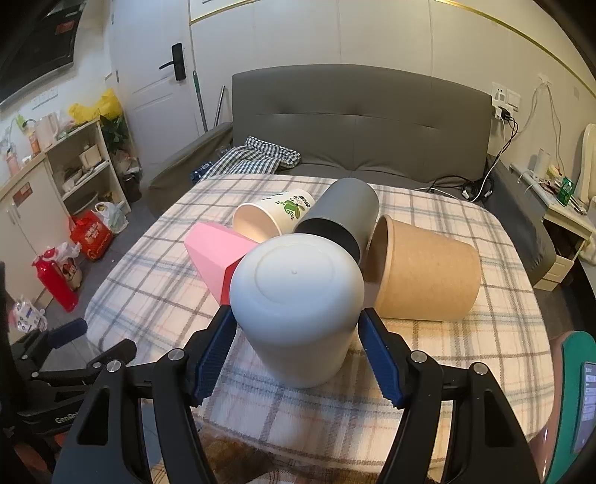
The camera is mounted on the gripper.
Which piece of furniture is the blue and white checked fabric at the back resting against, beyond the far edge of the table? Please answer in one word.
Sofa
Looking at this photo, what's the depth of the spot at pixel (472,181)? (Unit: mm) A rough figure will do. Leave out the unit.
714
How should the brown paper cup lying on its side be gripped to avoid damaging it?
Gently, without crushing its sides.
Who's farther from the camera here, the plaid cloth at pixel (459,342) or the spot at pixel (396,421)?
plaid cloth at pixel (459,342)
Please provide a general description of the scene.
The photo shows an indoor room in which several cups and containers are gathered on a table with a plaid covering, with gripper jaws positioned around a white one in the foreground. A grey sofa stands behind the table, near a white door. Shelves with assorted items are on the left, and a small desk with cables nearby is on the right.
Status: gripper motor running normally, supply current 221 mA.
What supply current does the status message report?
221 mA
